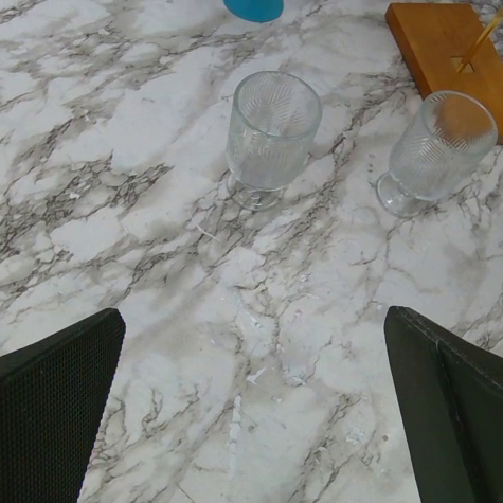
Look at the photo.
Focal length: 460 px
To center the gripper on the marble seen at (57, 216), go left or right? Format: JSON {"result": "left"}
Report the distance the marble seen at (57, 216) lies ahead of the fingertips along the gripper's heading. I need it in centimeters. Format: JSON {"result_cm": 20.2}
